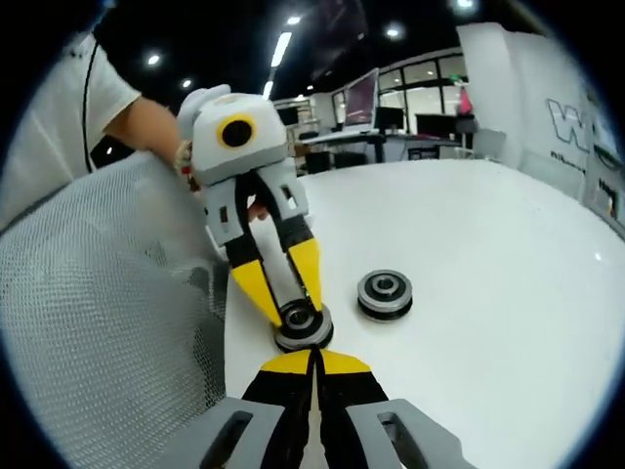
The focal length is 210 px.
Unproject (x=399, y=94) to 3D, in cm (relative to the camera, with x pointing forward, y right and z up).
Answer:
(314.7, 176.9, 323.2)

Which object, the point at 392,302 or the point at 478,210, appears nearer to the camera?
the point at 392,302

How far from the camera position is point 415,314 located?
139 millimetres

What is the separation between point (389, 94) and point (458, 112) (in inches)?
105.00

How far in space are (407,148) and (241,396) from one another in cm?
225.9

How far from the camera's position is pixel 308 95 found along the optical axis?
4.642 meters

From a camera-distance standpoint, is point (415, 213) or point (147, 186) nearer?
point (147, 186)

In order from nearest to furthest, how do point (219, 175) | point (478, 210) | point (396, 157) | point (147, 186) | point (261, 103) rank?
1. point (261, 103)
2. point (219, 175)
3. point (147, 186)
4. point (478, 210)
5. point (396, 157)

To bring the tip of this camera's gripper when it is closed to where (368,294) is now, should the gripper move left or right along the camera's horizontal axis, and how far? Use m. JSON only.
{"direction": "right", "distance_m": 0.035}

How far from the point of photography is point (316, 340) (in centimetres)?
12.1

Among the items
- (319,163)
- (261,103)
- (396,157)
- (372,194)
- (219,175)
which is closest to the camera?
(261,103)

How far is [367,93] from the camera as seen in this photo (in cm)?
57.8

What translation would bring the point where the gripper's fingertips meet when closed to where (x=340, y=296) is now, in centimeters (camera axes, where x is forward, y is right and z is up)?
(4.5, 1.7, 2.2)

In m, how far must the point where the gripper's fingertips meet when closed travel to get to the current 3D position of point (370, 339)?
0.035

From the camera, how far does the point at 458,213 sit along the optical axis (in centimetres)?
26.5

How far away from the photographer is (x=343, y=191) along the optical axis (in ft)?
1.349

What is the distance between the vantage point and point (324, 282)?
0.618 ft

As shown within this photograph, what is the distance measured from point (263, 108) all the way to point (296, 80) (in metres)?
5.383

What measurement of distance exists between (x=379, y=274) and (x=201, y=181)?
16.7 centimetres

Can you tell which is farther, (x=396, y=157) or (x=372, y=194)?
(x=396, y=157)

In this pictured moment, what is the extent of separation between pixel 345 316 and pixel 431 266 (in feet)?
0.333

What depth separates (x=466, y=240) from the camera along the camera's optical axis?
0.203 metres

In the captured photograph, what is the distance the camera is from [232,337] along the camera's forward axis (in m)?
0.148

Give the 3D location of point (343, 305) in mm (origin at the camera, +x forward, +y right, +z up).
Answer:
(162, 23, -45)

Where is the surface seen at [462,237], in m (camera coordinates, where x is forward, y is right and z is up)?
(0.210, 0.183, 0.014)

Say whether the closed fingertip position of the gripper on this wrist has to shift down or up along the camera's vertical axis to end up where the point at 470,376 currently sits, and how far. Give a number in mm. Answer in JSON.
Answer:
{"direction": "down", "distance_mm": 18}

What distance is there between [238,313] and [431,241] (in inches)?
8.62
